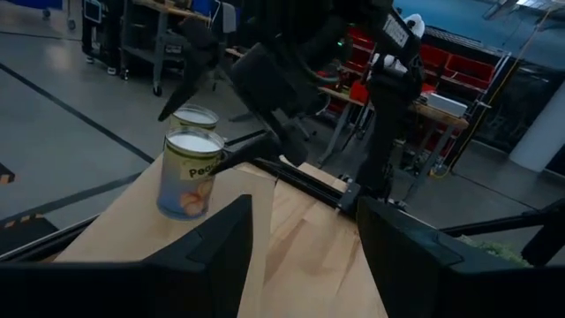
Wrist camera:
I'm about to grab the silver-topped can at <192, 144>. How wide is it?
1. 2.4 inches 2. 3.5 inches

1

